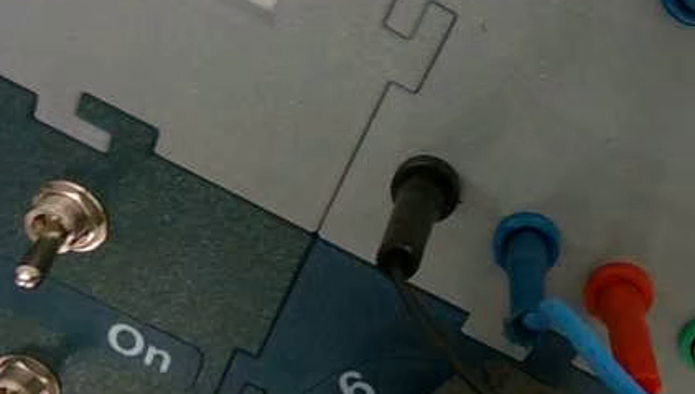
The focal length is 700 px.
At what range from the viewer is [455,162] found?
0.137m

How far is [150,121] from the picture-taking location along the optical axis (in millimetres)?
150

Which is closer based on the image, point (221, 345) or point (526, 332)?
point (526, 332)

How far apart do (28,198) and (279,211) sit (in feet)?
0.185

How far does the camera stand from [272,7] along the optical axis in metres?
0.135

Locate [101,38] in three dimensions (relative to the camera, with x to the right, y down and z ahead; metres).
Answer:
(-0.046, -0.030, 0.145)

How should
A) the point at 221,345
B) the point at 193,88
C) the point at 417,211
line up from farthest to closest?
the point at 221,345 > the point at 193,88 > the point at 417,211

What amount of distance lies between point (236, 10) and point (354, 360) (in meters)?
0.079

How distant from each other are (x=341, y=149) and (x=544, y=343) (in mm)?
61

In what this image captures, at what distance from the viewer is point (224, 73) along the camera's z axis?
0.142m

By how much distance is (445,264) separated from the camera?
146 mm

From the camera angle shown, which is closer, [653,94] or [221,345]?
[653,94]

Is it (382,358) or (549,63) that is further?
(382,358)

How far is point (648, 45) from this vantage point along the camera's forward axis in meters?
0.120

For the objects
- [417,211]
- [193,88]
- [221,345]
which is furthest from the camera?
[221,345]

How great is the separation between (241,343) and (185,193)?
3.8cm

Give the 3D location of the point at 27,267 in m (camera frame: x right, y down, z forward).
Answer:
(-0.060, 0.014, 0.142)

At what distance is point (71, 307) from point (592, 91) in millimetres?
128

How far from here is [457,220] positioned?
141 millimetres

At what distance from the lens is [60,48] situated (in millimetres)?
148

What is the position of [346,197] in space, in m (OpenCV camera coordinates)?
(0.000, 0.000, 0.145)

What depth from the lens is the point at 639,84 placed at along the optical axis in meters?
0.123

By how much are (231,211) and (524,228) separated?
0.062 metres
